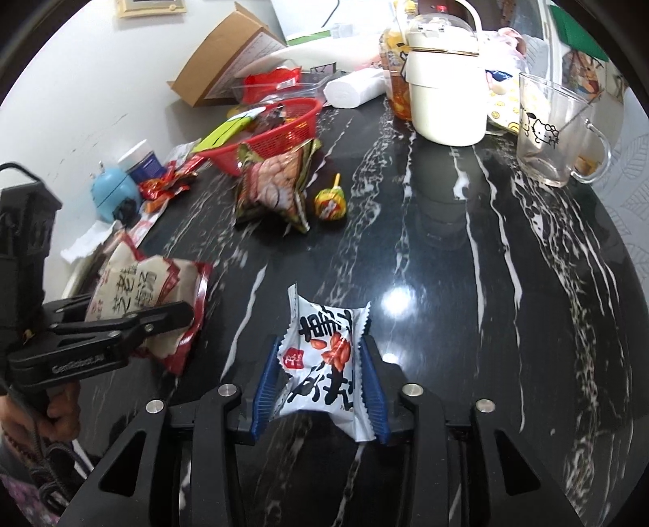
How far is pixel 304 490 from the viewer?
9.4cm

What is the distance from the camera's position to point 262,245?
20.8 centimetres

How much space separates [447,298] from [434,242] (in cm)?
4.7

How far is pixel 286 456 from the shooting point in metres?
0.108

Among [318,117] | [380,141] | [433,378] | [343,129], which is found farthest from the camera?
[318,117]

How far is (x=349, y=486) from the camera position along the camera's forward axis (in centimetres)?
9.1

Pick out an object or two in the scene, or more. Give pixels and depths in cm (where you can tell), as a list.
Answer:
- green-brown snack bag (276,187): 18.3 cm
- glass mug (556,134)
- cardboard box (227,53)
- lollipop (331,203): 18.4 cm
- white peanut packet (321,365): 10.2 cm
- white kettle (446,93): 18.2 cm

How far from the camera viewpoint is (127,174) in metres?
0.344

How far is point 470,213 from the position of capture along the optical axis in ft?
0.569

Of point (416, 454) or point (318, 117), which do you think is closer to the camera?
point (416, 454)

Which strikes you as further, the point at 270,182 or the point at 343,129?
the point at 343,129

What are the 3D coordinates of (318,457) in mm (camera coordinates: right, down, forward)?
(-1, 93, 105)

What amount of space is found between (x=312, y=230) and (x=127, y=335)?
6.21 inches

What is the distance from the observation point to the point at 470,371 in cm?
11.0

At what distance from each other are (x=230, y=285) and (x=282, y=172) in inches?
3.88

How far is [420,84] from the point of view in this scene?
0.191m

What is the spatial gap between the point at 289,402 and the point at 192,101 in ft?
1.926

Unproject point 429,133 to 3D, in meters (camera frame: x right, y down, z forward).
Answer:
(0.131, -0.169, 0.240)
